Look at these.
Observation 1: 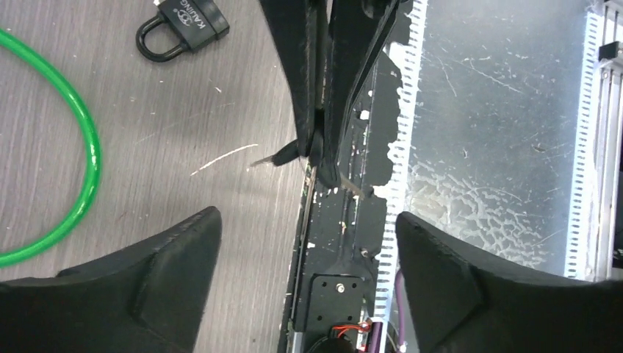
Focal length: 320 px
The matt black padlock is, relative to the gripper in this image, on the left.
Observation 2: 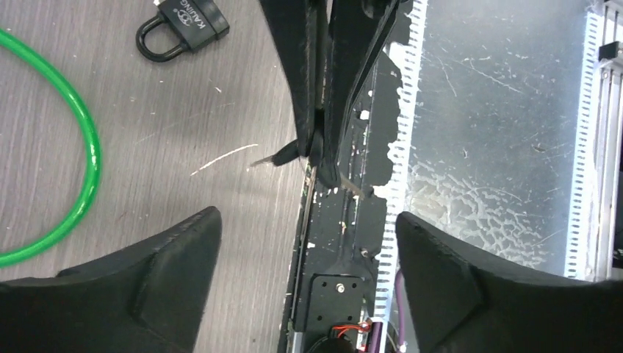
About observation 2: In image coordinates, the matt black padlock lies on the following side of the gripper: left.
